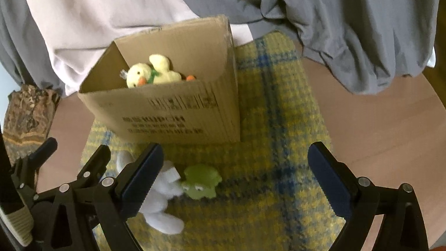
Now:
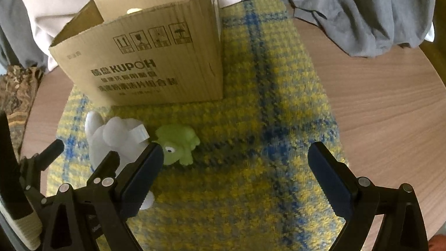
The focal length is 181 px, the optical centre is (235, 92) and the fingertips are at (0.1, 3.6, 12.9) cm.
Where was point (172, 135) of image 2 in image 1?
[200, 176]
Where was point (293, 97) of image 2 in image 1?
[300, 139]
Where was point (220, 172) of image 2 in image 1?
[239, 203]
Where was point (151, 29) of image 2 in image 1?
[183, 97]
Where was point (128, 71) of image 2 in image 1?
[159, 122]
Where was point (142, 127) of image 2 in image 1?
[174, 170]
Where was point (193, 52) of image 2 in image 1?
[218, 113]
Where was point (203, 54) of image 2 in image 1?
[226, 114]
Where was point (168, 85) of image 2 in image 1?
[194, 133]
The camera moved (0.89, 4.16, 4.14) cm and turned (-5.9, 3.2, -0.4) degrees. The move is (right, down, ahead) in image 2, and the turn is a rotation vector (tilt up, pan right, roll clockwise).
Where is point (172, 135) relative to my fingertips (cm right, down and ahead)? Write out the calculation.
In image 1: (200, 176)
Lens distortion: too large to triangulate
Depth ≈ 19.6 cm
Right of the camera ≈ -7.3 cm
Down from the camera ≈ 5.0 cm
From the fingertips = (right, down, depth) - fingertips = (-7.3, 5.0, 19.6) - (0.1, 3.6, 12.9) = (-7.4, 1.4, 6.7) cm
Between the fingers? no
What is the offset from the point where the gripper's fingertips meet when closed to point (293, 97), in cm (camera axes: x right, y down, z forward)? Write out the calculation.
In image 1: (300, 139)
Lens distortion: too large to triangulate
Depth ≈ 24.4 cm
Right of the camera ≈ 8.1 cm
Down from the camera ≈ 0.6 cm
From the fingertips = (right, down, depth) - fingertips = (8.1, 0.6, 24.4) - (0.1, 3.6, 12.9) = (8.0, -3.0, 11.5) cm
Between the fingers? no
